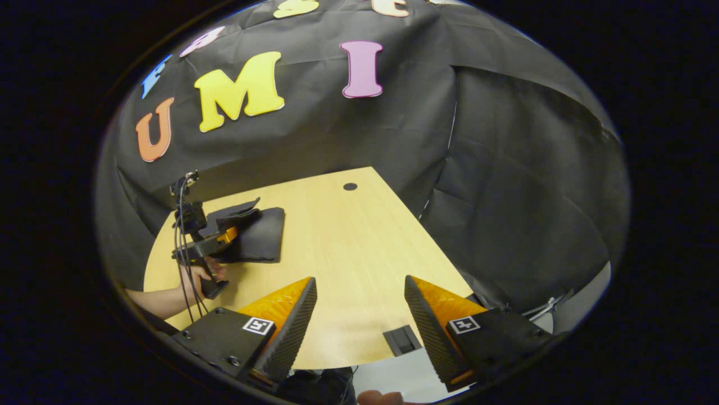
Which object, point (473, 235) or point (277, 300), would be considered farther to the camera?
point (473, 235)

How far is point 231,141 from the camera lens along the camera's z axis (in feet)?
1.631

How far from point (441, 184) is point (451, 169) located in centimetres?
12.4

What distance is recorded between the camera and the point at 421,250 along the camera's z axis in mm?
436

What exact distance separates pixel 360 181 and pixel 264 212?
1.289 feet

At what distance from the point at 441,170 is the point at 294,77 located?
840mm

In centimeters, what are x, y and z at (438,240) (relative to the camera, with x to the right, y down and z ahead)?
(51.3, 25.2, 111.4)

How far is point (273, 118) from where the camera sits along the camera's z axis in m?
0.504

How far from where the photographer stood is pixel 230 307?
279 mm

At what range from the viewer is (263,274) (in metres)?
0.374

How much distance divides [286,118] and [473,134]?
2.562 ft

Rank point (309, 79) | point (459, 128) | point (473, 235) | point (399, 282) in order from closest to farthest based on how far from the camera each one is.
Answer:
point (399, 282) → point (309, 79) → point (459, 128) → point (473, 235)

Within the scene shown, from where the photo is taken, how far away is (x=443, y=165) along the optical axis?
0.862 metres

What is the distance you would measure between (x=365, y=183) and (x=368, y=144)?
0.629ft

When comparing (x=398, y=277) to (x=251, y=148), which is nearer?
(x=398, y=277)

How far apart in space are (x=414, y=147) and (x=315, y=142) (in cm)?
44.4

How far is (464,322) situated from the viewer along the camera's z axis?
0.063 metres

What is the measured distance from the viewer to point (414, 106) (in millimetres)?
640

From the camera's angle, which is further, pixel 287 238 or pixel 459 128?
pixel 459 128

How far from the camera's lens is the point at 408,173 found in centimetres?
85.0

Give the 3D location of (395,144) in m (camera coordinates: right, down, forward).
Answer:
(0.152, -0.318, 0.759)

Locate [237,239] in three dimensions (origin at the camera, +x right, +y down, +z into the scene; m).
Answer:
(-0.374, 0.111, 0.450)

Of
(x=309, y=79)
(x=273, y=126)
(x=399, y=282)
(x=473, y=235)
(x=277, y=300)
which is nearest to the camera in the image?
(x=277, y=300)
